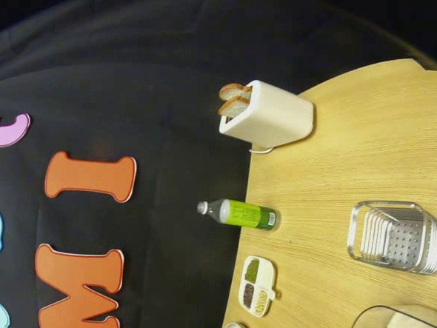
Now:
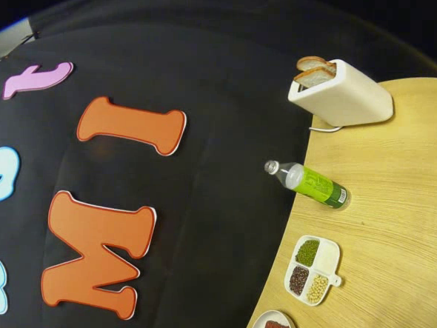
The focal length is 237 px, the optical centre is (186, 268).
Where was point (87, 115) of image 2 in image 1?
[51, 171]
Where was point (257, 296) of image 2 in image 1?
[223, 311]
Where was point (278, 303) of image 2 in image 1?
[238, 316]
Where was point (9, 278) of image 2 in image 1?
[11, 318]
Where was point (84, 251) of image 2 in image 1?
[69, 292]
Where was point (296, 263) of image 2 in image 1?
[245, 280]
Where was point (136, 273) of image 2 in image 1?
[115, 305]
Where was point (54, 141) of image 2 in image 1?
[27, 199]
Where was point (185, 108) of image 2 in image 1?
[134, 153]
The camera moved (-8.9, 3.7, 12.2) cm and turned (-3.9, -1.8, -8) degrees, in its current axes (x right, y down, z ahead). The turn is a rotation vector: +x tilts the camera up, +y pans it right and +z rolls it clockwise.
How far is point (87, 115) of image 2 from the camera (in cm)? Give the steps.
Match in image 1: (51, 171)
Lens distortion: too large to triangulate
Depth by eye ≈ 49.5 cm
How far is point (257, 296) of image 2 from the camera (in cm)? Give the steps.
Match in image 1: (223, 311)
Lens distortion: too large to triangulate
Depth by eye ≈ 77.6 cm
